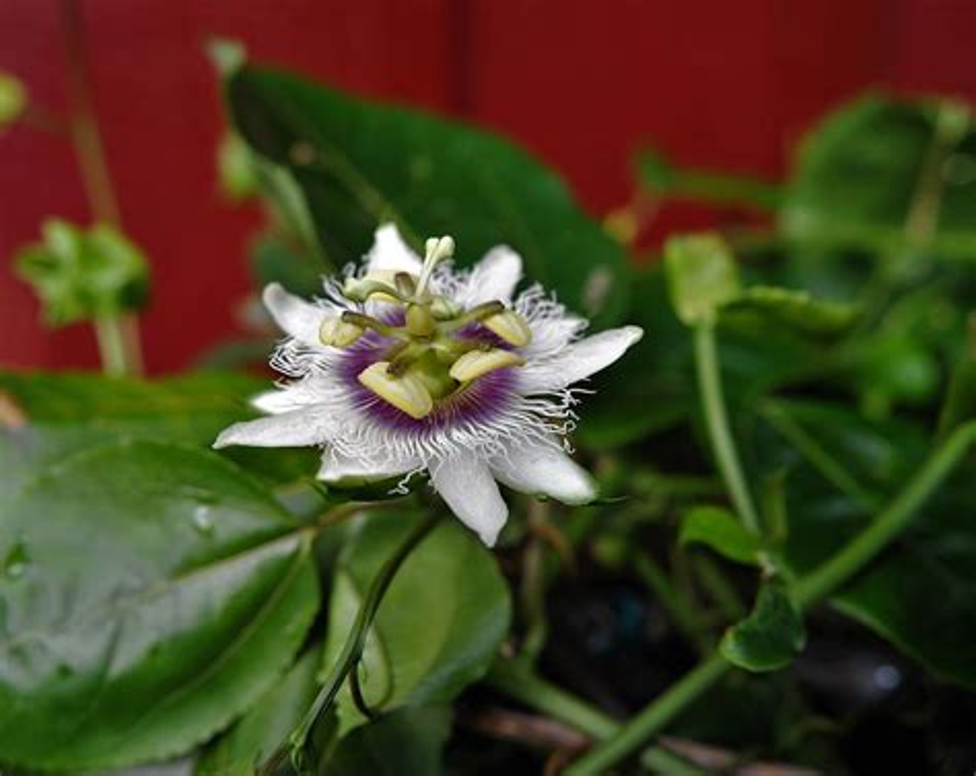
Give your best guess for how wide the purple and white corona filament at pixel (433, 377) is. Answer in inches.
approximately 1.8 in

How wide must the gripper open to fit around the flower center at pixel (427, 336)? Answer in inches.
approximately 1.2 in

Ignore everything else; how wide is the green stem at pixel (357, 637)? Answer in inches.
approximately 0.1 in

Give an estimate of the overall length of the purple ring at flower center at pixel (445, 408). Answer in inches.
approximately 1.1 in

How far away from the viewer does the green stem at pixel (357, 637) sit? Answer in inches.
approximately 10.4 in

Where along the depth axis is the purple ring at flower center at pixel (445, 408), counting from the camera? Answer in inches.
approximately 11.2 in

